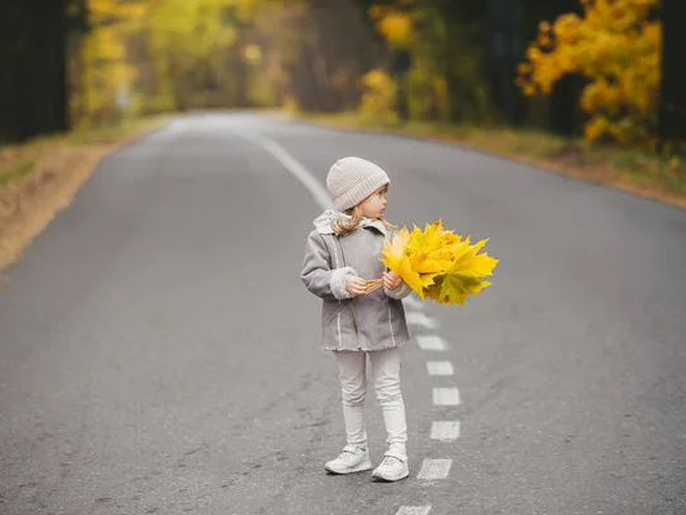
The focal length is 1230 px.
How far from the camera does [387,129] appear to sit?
146 ft

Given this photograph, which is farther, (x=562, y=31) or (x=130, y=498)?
(x=562, y=31)

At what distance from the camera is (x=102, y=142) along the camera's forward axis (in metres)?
37.7

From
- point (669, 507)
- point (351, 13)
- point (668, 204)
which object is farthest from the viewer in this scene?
point (351, 13)

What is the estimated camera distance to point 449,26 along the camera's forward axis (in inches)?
1628

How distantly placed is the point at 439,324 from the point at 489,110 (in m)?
35.7

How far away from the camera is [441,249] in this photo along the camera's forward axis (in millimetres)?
5489

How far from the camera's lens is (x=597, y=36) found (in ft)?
84.3

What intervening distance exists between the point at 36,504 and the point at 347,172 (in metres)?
2.07

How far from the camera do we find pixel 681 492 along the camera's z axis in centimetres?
557

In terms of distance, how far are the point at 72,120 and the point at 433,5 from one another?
783 inches

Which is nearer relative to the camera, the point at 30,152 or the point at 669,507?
the point at 669,507

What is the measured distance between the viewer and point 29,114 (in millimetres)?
39104

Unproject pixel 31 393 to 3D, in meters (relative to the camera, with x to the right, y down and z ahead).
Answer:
(-1.96, 0.85, 7.69)

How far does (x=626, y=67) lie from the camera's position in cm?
2689

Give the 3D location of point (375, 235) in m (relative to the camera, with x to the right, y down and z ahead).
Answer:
(0.16, -0.10, 5.79)

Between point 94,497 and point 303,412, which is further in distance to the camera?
point 303,412

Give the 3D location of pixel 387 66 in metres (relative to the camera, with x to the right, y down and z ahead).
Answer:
(2.11, -9.06, 58.16)

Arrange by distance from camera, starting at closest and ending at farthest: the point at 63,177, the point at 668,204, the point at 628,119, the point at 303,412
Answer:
the point at 303,412, the point at 668,204, the point at 63,177, the point at 628,119

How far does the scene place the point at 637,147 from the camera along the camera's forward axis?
29.0 meters

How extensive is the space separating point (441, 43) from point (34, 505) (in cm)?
3762

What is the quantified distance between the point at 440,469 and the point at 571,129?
29984 mm

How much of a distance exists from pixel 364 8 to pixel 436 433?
42.5m
